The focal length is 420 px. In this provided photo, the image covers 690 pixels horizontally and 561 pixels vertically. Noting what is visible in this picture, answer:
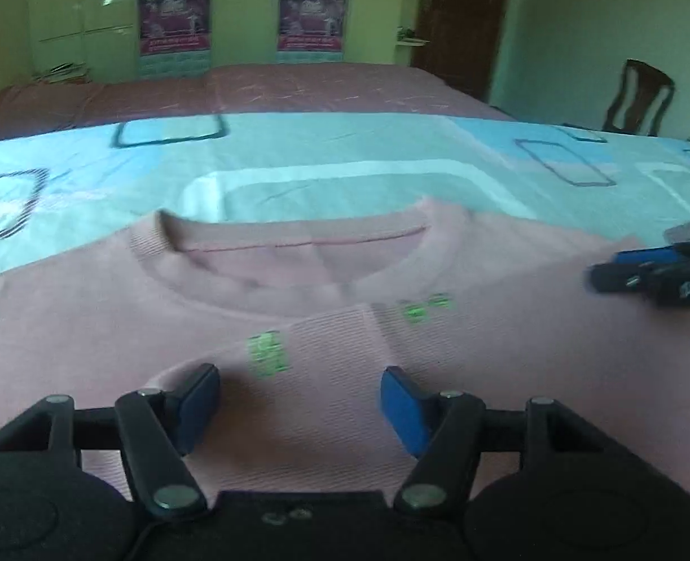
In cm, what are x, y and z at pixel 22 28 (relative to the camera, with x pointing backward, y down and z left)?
(-130.5, -121.4, 149.1)

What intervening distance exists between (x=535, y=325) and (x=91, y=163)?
328 mm

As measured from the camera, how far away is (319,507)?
59 mm

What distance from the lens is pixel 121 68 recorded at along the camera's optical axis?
173.6 cm

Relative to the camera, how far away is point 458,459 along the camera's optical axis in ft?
0.241

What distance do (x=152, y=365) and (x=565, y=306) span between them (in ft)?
0.692

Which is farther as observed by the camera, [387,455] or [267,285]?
[267,285]

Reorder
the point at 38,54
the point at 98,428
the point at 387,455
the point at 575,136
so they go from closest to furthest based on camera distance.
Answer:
the point at 98,428, the point at 387,455, the point at 575,136, the point at 38,54

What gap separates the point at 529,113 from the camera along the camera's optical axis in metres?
2.832

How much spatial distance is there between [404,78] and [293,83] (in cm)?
49.8

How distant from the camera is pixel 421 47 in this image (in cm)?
259.5

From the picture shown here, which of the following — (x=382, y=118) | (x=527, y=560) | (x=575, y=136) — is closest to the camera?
(x=527, y=560)

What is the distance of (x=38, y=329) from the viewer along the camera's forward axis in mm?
153

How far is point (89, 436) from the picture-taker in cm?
8.2

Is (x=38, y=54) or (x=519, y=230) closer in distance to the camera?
(x=519, y=230)

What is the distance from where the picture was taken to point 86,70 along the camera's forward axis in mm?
1614

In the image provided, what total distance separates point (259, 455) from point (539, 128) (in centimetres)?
55.4

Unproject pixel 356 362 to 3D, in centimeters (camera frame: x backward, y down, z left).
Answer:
(-17.0, 3.3, -0.5)

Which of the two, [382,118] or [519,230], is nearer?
[519,230]

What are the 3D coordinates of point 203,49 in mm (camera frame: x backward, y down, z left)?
(-1855, -1180, 695)

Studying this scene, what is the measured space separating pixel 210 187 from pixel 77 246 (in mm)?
100

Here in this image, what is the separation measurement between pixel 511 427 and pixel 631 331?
172mm

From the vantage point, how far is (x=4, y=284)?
0.169 metres
